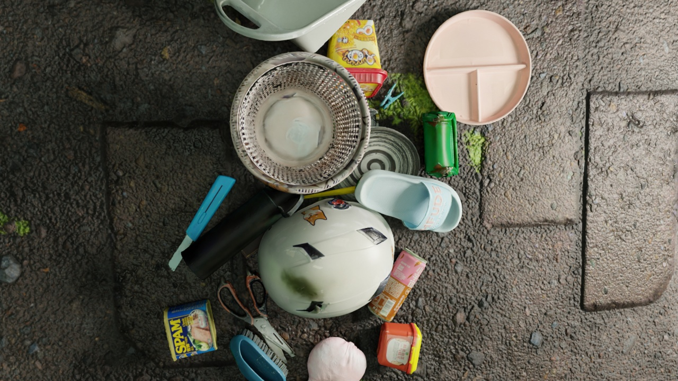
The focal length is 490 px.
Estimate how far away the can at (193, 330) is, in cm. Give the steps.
Edge pixels: (184, 303), (196, 354)
Actual size parallel to the image plane ≈ 10.1 cm
Size in the image = √((196 - 184)² + (354 - 303)²) = 52 px
Depth = focal length × actual size / size in the image = 490 × 10.1 / 52 = 95.2 cm
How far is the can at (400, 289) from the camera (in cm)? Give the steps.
Edge pixels: (416, 254), (377, 316)
Actual size parallel to the image plane ≈ 15.0 cm
Size in the image = √((416 - 377)² + (316 - 254)²) = 73 px
Depth = focal length × actual size / size in the image = 490 × 15.0 / 73 = 100.7 cm
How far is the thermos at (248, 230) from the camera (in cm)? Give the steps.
Edge pixels: (194, 273), (299, 194)
Actual size parallel to the image plane ≈ 24.5 cm
Size in the image = √((299 - 194)² + (273 - 194)²) = 131 px
Depth = focal length × actual size / size in the image = 490 × 24.5 / 131 = 91.6 cm
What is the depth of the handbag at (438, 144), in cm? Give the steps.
Edge pixels: (439, 111), (442, 176)
Actual size parallel to the image plane ≈ 12.8 cm
Size in the image = √((442 - 439)² + (176 - 111)²) = 65 px
Depth = focal length × actual size / size in the image = 490 × 12.8 / 65 = 96.5 cm
